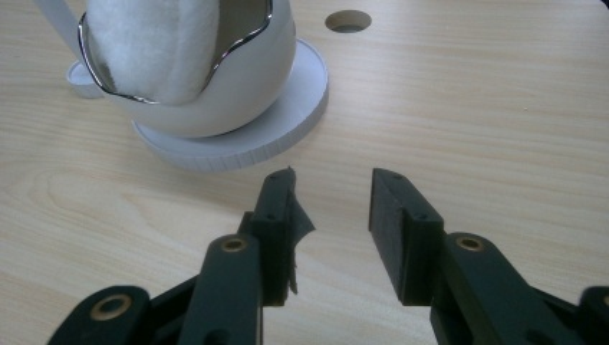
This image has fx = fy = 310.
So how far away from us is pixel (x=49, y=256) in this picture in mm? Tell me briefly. 200 millimetres.
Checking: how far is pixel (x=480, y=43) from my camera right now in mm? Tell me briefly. I'd estimate 292 millimetres.
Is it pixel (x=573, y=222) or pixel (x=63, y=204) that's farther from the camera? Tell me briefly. Pixel (x=63, y=204) is farther.
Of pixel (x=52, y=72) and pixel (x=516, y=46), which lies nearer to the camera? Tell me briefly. Closer: pixel (x=516, y=46)
